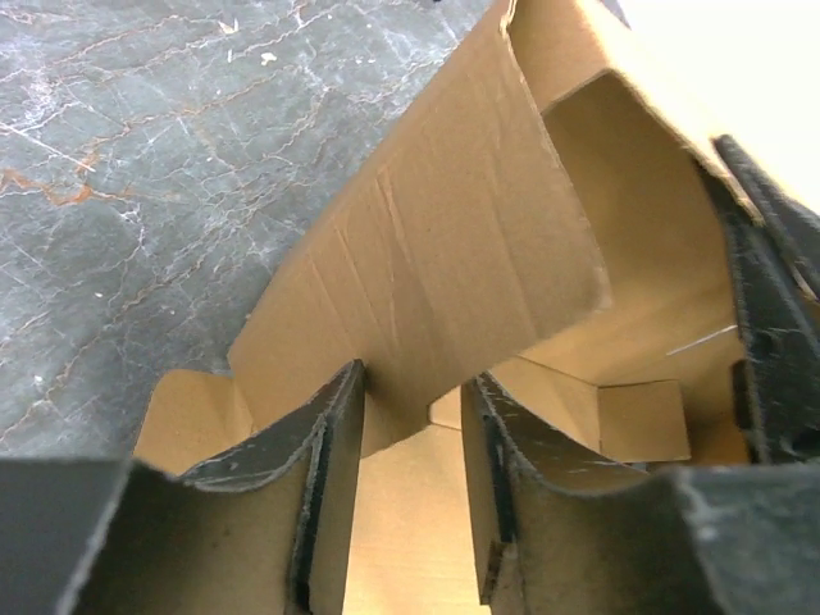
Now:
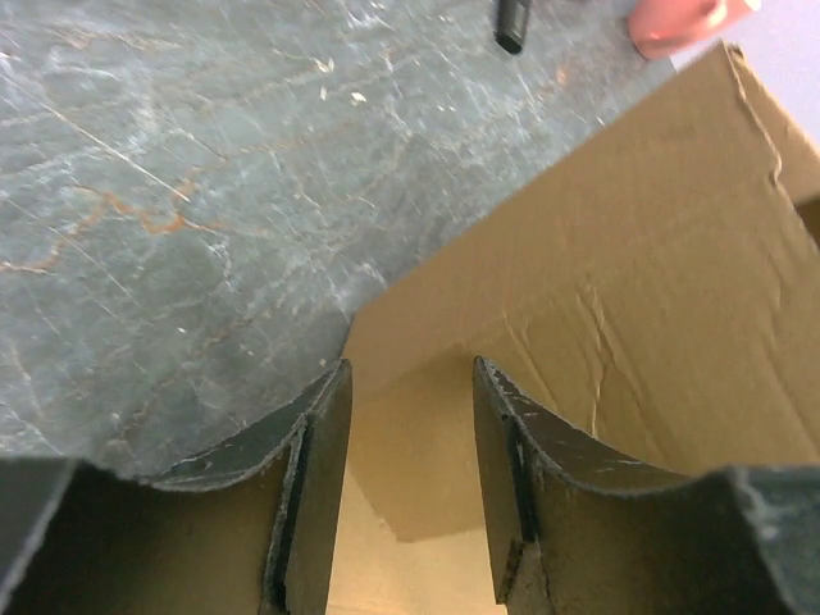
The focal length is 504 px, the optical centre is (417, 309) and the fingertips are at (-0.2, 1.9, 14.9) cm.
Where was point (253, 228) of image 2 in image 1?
[164, 193]
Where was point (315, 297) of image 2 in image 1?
[236, 255]
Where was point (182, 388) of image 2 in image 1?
[105, 349]
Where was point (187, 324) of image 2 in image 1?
[105, 289]
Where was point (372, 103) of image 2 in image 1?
[283, 61]
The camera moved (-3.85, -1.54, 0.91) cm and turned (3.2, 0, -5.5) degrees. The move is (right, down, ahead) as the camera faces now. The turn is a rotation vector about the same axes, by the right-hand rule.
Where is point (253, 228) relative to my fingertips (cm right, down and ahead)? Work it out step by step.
In image 1: (164, 193)
Lens distortion: small
Without the rotation = (164, 193) rotated by (-3.2, 0, 5.5) degrees = (178, 199)
Shift in x = 178 − 253 = -75 px
Pixels from centre = 178 − 417 = -239 px
Depth = (focal length × move right − pixels from centre × move ahead) / shift = (504 × (-3.85) − (-239) × 0.91) / (-75) = (-1940.4 − (-217.49)) / (-75) = -1722.91 / (-75) = 23.0 cm
Right of the camera = (x − centre x) × depth / focal length = (253 − 417) × 23.0 / 504 = -7.5 cm
Down from the camera = (y − centre y) × depth / focal length = (228 − 309) × 23.0 / 504 = -3.7 cm
Offset = (right, down, depth) − fingertips = (-7.5, -3.7, 23.0) − (-0.2, 1.9, 14.9) = (-7.3, -5.6, 8.1) cm
Between the fingers? no
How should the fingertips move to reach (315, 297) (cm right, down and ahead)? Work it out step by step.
In image 1: (236, 255)
Lens distortion: small
Without the rotation = (236, 255) rotated by (-3.2, 0, 5.5) degrees = (242, 266)
Shift in x = 242 − 315 = -73 px
Pixels from centre = 242 − 417 = -175 px
Depth = (focal length × move right − pixels from centre × move ahead) / shift = (504 × (-3.85) − (-175) × 0.91) / (-73) = (-1940.4 − (-159.25)) / (-73) = -1781.15 / (-73) = 24.4 cm
Right of the camera = (x − centre x) × depth / focal length = (315 − 417) × 24.4 / 504 = -4.9 cm
Down from the camera = (y − centre y) × depth / focal length = (297 − 309) × 24.4 / 504 = -0.6 cm
Offset = (right, down, depth) − fingertips = (-4.9, -0.6, 24.4) − (-0.2, 1.9, 14.9) = (-4.7, -2.5, 9.5) cm
Between the fingers? no
